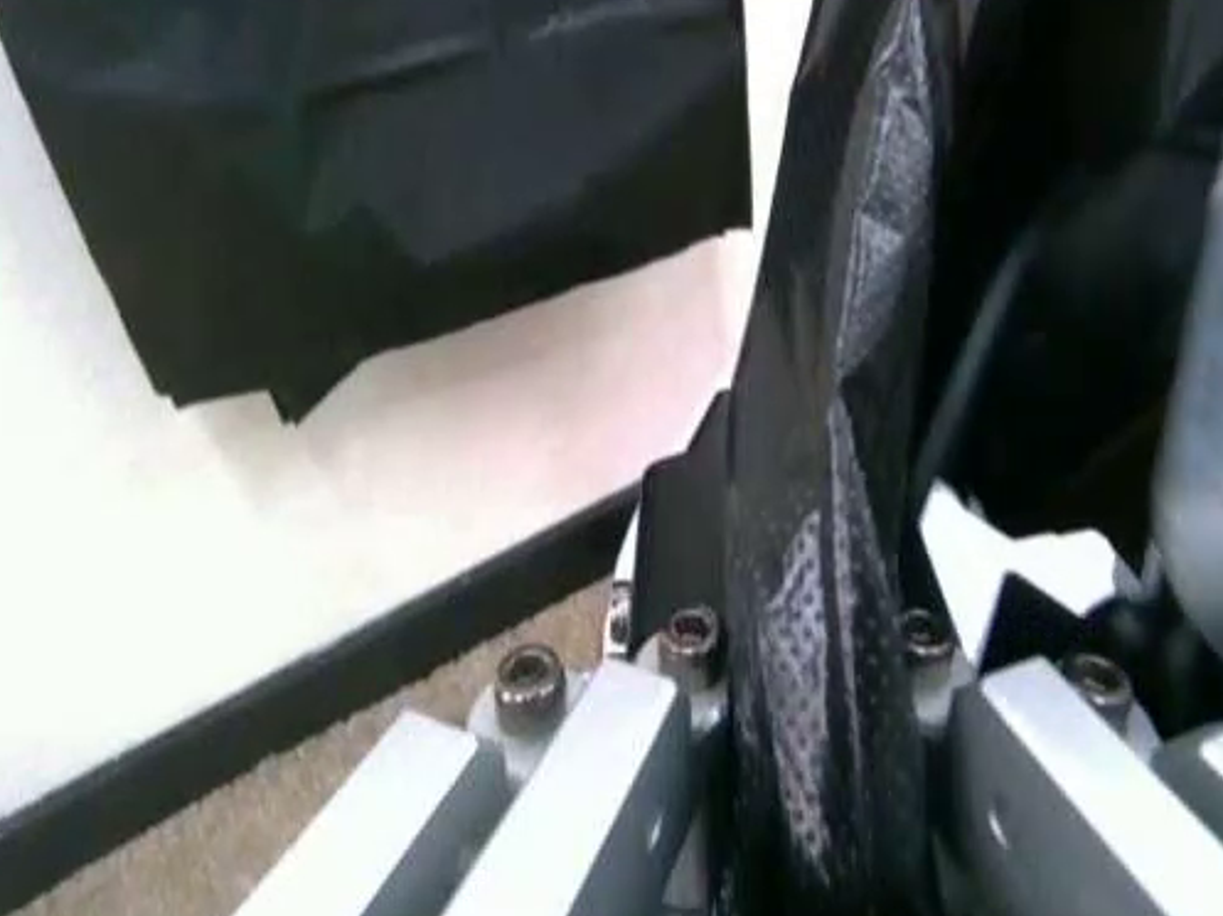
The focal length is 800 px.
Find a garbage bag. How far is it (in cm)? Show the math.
Position in the image: (365, 97)
Edge pixels: (40, 130), (744, 130)
Size in the image = 744 - 40 = 704 px
True size ≈ 31.9 cm
Distance = focal length * true size / size in the image = 800 * 31.9 / 704 = 36.2 cm
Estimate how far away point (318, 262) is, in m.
0.38
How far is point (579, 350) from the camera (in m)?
0.54
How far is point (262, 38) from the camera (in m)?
0.33
